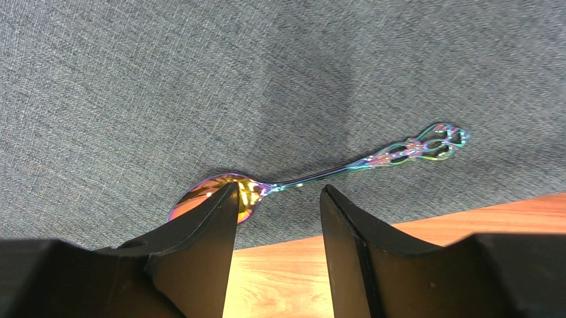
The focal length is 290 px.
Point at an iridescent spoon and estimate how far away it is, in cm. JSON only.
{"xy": [437, 148], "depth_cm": 15.2}
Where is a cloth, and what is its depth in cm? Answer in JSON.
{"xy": [166, 93], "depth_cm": 14.9}
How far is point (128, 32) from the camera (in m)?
0.139
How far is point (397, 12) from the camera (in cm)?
13.0
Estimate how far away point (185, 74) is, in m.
0.145
